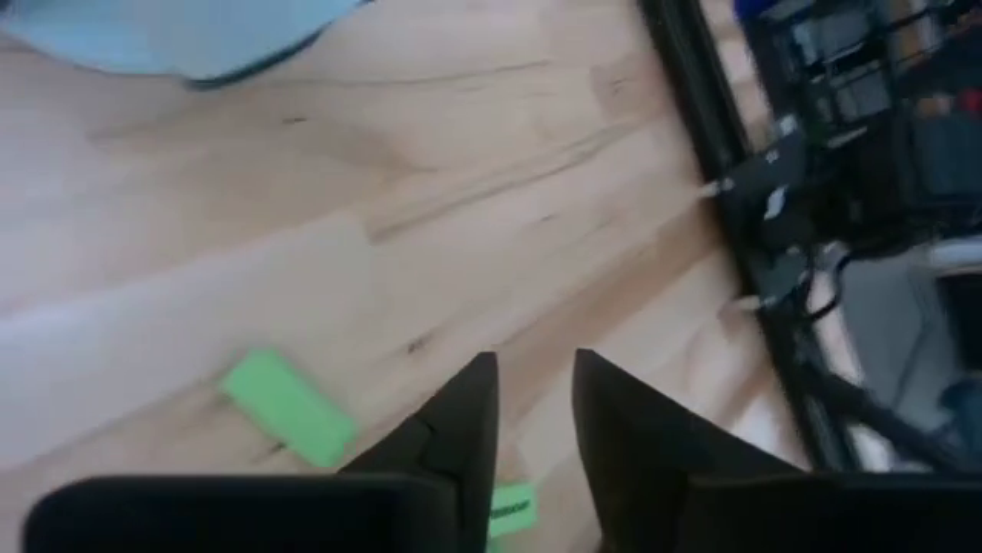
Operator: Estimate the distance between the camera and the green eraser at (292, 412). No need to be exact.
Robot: Close to 200 mm.
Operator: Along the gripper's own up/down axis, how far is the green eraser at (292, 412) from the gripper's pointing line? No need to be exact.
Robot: You need 63 mm down.
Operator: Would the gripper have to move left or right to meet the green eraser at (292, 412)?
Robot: For the green eraser at (292, 412), it's left.
